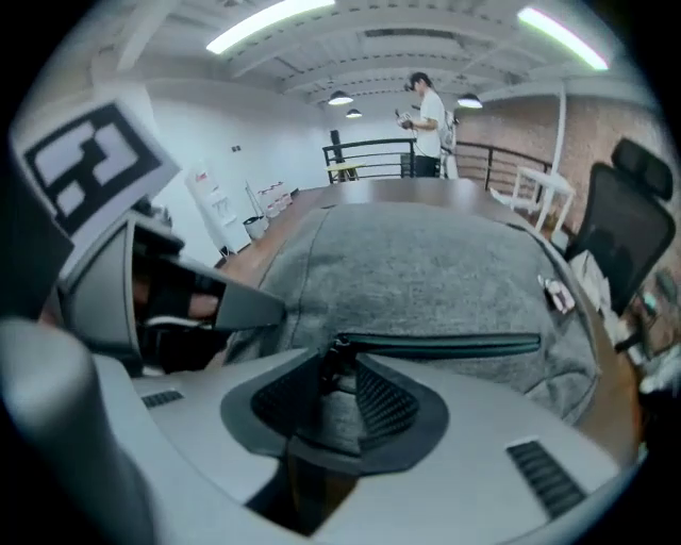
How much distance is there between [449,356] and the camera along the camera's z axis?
82 mm

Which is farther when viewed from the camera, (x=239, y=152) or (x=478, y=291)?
(x=239, y=152)

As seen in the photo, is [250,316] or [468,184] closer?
[250,316]

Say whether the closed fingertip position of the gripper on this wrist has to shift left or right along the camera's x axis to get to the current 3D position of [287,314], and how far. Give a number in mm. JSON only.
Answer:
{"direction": "left", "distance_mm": 41}

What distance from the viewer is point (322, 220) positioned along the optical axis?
0.694ft

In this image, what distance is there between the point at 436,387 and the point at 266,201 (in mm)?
3095

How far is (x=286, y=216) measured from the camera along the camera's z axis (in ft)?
8.488

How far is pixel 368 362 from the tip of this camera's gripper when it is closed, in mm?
30

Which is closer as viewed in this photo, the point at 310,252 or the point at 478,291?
the point at 478,291

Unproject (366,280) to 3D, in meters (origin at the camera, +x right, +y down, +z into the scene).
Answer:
(0.021, 0.008, 0.129)

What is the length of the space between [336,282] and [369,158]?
3594 millimetres

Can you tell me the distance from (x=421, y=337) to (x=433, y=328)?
10mm

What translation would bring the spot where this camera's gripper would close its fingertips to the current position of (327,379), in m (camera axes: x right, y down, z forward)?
(-0.003, 0.032, 0.005)

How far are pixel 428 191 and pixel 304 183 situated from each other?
3698 millimetres

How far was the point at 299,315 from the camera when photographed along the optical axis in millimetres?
134

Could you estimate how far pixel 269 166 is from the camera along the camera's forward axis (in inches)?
101.82

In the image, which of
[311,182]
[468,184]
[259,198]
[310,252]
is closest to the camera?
[310,252]

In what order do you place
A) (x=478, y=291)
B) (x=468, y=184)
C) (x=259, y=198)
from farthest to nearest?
1. (x=259, y=198)
2. (x=468, y=184)
3. (x=478, y=291)

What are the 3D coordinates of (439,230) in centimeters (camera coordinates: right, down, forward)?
(10.4, -4.1, 14.9)

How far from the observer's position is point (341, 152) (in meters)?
2.799

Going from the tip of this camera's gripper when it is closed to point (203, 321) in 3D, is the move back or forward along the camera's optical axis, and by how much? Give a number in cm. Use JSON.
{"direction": "back", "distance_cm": 2.5}

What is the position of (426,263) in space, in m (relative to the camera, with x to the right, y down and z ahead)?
(0.073, -0.006, 0.126)

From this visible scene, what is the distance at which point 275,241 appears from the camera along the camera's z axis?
2.019m

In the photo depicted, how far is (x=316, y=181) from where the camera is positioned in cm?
382.0

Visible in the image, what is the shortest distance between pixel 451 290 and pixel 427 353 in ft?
0.167

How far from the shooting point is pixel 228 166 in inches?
73.10

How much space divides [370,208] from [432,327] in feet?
0.536
